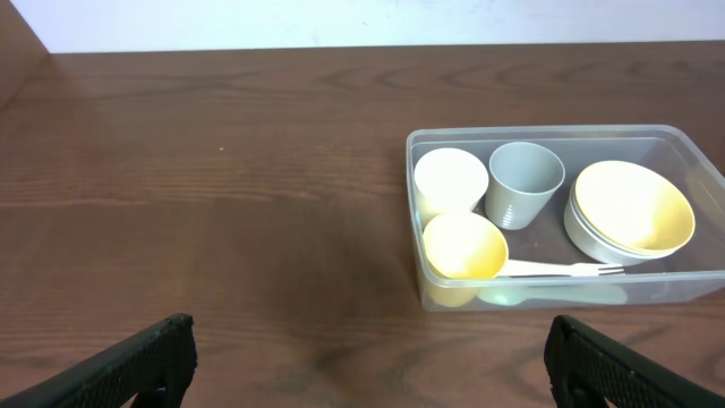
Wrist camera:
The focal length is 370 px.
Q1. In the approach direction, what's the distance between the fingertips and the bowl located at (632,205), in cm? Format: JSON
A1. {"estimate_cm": 29.9}

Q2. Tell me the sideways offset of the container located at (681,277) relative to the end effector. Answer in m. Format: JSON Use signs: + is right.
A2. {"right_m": 0.277}

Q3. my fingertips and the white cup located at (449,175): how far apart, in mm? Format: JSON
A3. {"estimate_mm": 307}

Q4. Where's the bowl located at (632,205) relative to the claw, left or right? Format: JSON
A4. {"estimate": "right"}

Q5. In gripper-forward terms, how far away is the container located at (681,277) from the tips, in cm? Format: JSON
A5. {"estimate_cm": 18.8}

